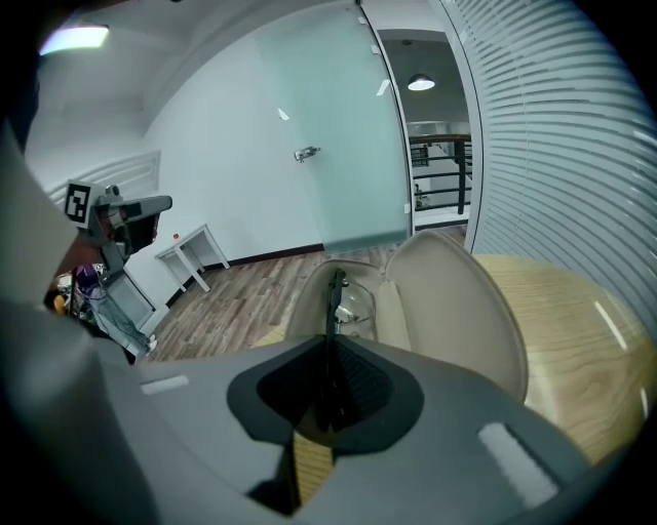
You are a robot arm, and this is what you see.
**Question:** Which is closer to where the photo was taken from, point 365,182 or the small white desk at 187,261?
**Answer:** point 365,182

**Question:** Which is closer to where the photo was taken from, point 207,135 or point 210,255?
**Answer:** point 207,135

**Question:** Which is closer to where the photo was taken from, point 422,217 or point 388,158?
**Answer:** point 388,158

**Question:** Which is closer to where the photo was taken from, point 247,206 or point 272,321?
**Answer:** point 272,321

